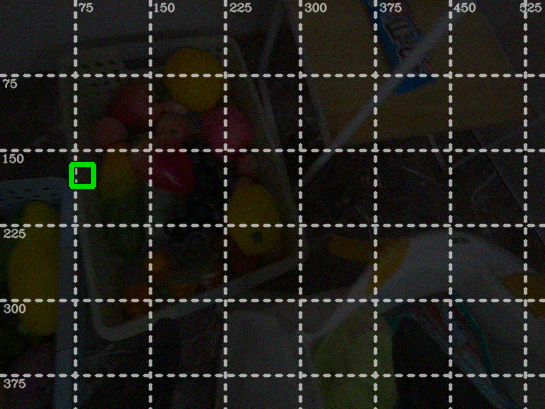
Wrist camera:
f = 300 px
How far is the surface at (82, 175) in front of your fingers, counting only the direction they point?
214 mm
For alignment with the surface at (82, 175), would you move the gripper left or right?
left
